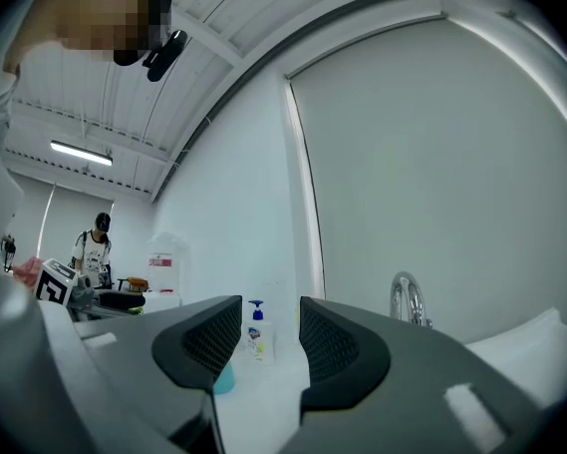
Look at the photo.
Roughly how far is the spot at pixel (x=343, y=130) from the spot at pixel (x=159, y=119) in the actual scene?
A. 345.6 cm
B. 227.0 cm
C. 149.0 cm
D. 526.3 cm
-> B.
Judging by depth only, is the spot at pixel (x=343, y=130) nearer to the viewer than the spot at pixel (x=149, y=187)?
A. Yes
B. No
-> A.
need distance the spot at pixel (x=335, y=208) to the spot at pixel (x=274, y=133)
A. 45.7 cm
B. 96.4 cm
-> A.
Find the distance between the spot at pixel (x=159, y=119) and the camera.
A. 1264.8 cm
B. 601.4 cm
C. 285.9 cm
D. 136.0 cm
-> D.
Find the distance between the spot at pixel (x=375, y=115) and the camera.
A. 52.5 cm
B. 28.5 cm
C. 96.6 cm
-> A.
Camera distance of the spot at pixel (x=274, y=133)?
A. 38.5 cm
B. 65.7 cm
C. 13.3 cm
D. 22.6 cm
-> B.
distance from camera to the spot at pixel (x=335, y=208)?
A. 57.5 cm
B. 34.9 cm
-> A.
